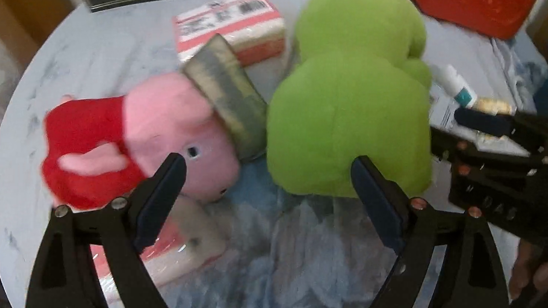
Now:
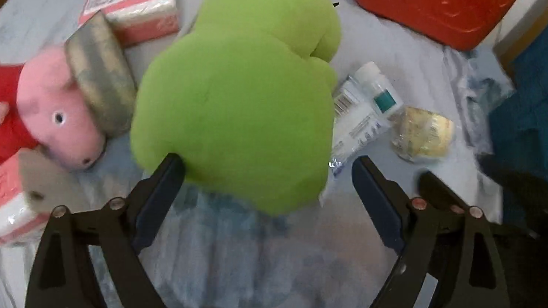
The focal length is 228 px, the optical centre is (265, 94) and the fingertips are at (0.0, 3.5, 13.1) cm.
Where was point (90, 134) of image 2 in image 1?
[229, 164]
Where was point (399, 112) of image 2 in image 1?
[475, 104]
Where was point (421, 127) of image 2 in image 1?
[490, 114]
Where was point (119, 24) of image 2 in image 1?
[233, 49]
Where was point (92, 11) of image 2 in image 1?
[193, 37]
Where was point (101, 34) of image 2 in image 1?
[228, 60]
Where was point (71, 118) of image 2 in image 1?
[208, 150]
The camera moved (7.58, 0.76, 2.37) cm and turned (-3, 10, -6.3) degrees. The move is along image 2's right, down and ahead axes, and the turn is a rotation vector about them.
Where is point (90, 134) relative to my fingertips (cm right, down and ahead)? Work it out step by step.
In image 1: (229, 164)
Lens distortion: too large to triangulate
Depth ≈ 12.9 cm
Right of the camera ≈ -12.9 cm
Down from the camera ≈ 3.0 cm
Offset = (right, down, depth) - fingertips = (-12.9, 3.0, 12.9) - (0.0, 3.5, 13.1) = (-12.9, -0.5, -0.2) cm
Is that point where the fingertips would close? no
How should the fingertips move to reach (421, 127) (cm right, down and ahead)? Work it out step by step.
In image 1: (490, 114)
Lens distortion: too large to triangulate
Depth ≈ 20.3 cm
Right of the camera ≈ 16.9 cm
Down from the camera ≈ 3.7 cm
Offset = (right, down, depth) - fingertips = (16.9, 3.7, 20.3) - (0.0, 3.5, 13.1) = (16.9, 0.2, 7.2) cm
Is that point where the fingertips would close? no
